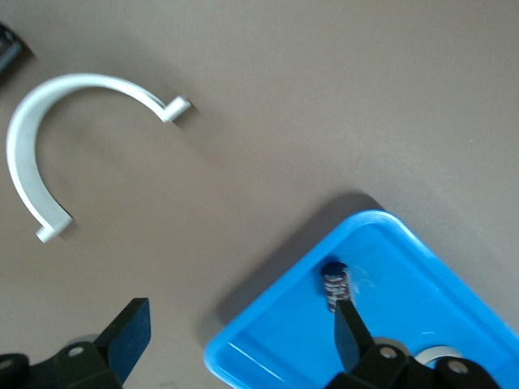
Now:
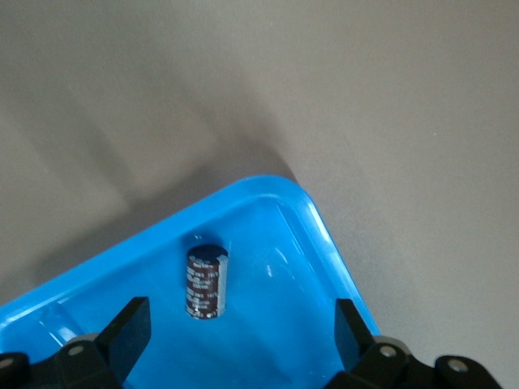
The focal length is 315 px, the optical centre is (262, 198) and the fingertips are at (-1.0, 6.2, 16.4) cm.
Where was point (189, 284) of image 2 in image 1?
[329, 293]
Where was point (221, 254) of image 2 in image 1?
[343, 267]
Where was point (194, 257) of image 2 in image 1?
[328, 275]
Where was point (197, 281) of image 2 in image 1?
[335, 290]
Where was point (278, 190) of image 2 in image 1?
[372, 218]
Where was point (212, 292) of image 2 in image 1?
[346, 294]
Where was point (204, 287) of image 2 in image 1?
[341, 292]
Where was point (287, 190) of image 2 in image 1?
[379, 217]
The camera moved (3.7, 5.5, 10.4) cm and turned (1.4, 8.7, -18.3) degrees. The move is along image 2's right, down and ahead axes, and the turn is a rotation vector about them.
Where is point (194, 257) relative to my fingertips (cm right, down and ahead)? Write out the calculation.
Match in image 1: (328, 275)
Lens distortion: small
With the camera's turn undone = (328, 275) rotated by (-1.4, -8.7, 18.3) degrees = (252, 291)
Disparity in x = 252 - 194 = 58 px
Pixels from centre = 252 - 262 = -10 px
Depth = (focal length · move right - pixels from centre · move ahead) / disparity = (315 · 3.7 - (-10) · 10.4) / 58 = (1165.5 - (-104)) / 58 = 1269.5 / 58 = 21.9 cm
Right of the camera = (x - centre x) · depth / focal length = (194 - 262) · 21.9 / 315 = -4.7 cm
Down from the camera = (y - centre y) · depth / focal length = (257 - 198) · 21.9 / 315 = 4.1 cm
Offset = (right, down, depth) - fingertips = (-4.7, 4.1, 21.9) - (-1.0, 6.2, 16.4) = (-3.7, -2.1, 5.5) cm
Is that point where the fingertips would close? no
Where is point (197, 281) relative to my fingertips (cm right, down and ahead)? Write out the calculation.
Match in image 1: (335, 290)
Lens distortion: small
With the camera's turn undone = (335, 290) rotated by (-1.4, -8.7, 18.3) degrees = (254, 307)
Disparity in x = 254 - 197 = 57 px
Pixels from centre = 254 - 262 = -8 px
Depth = (focal length · move right - pixels from centre · move ahead) / disparity = (315 · 3.7 - (-8) · 10.4) / 57 = (1165.5 - (-83.2)) / 57 = 1248.7 / 57 = 21.9 cm
Right of the camera = (x - centre x) · depth / focal length = (197 - 262) · 21.9 / 315 = -4.5 cm
Down from the camera = (y - centre y) · depth / focal length = (281 - 198) · 21.9 / 315 = 5.8 cm
Offset = (right, down, depth) - fingertips = (-4.5, 5.8, 21.9) - (-1.0, 6.2, 16.4) = (-3.5, -0.4, 5.5) cm
Is that point where the fingertips would close? no
